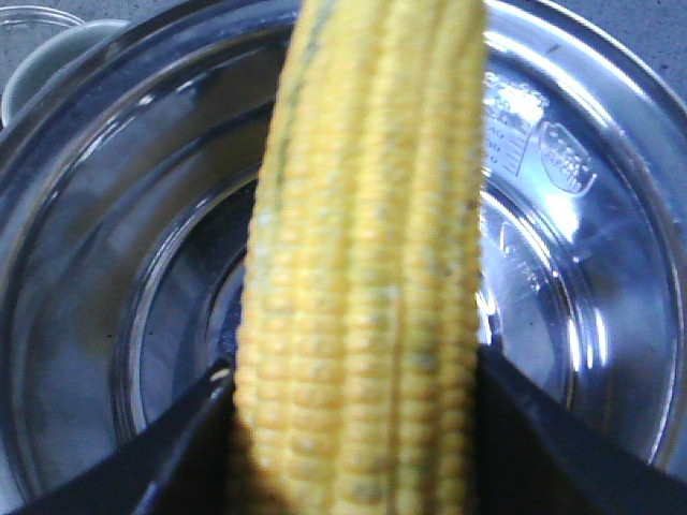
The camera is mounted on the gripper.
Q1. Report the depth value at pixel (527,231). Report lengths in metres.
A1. Close to 0.221 m.

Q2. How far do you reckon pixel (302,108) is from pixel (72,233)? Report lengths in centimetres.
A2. About 12.4 cm.

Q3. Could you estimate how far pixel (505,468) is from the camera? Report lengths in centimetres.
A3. It's about 8.5 cm away.

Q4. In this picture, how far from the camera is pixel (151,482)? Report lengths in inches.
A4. 2.8 in, roughly.

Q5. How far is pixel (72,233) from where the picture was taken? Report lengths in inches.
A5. It's roughly 7.4 in from the lens.

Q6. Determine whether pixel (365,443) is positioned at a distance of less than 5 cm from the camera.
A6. No

